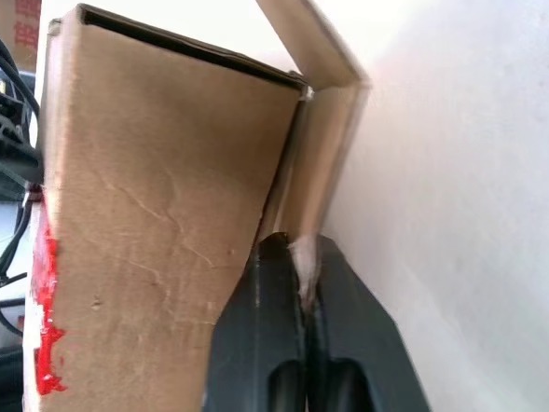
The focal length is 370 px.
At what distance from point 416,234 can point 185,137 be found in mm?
64

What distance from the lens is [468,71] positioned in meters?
0.088

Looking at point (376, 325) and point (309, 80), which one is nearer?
point (376, 325)

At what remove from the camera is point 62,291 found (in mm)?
85

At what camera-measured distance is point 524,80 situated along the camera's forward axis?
80mm

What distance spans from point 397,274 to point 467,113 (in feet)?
0.148

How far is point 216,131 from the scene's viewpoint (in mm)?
85

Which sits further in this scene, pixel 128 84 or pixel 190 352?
pixel 190 352

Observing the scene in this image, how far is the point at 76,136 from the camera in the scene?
73 mm

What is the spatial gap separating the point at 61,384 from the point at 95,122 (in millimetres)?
70

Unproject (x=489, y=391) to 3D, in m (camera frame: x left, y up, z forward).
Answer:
(-0.050, -0.043, 0.084)

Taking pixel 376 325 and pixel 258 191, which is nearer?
pixel 376 325

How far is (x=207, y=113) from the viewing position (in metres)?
0.082

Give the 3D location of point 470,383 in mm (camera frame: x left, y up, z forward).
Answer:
(-47, -43, 87)

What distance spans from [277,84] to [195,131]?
21mm

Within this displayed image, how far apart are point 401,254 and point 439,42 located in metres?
0.056

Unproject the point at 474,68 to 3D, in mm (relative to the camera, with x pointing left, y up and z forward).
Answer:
(-48, 33, 87)

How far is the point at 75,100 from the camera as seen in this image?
0.070 metres

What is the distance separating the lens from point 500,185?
0.083m

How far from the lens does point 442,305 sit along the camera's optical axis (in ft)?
0.302

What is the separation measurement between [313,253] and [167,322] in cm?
4.9
